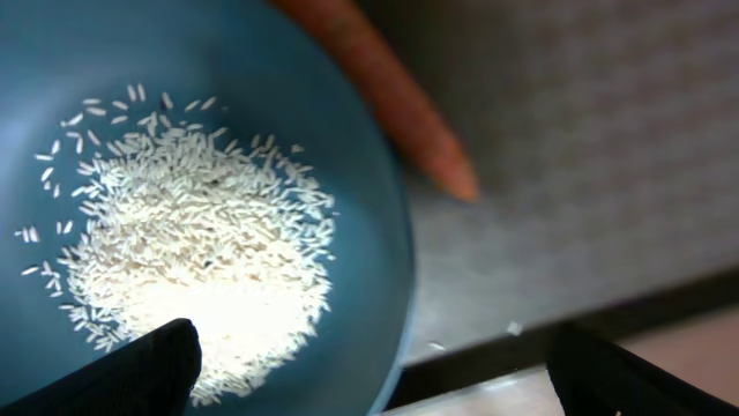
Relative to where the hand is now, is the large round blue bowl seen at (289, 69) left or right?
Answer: left
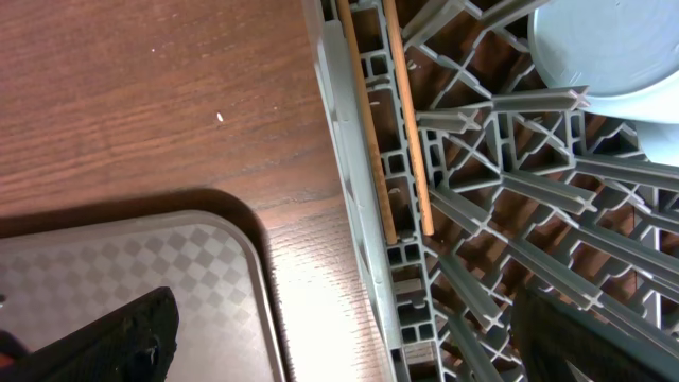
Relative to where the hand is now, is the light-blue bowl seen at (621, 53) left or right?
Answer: right
